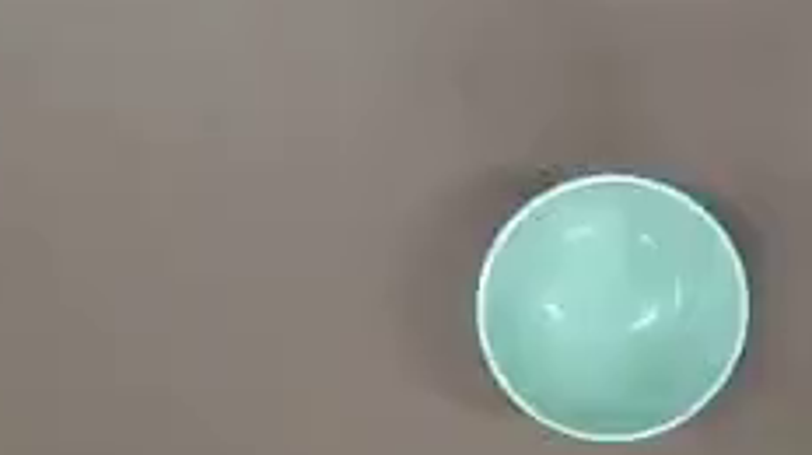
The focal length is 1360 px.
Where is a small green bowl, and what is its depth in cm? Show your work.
Position in the image: (607, 309)
Edge pixels: (477, 309), (750, 309)
Size in the image = 750 − 477 = 273 px
Actual size ≈ 12.3 cm
Depth = focal length × actual size / size in the image = 1360 × 12.3 / 273 = 61.3 cm
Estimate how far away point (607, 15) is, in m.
0.642
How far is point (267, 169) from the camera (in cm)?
64.9
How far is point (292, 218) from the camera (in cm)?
65.2
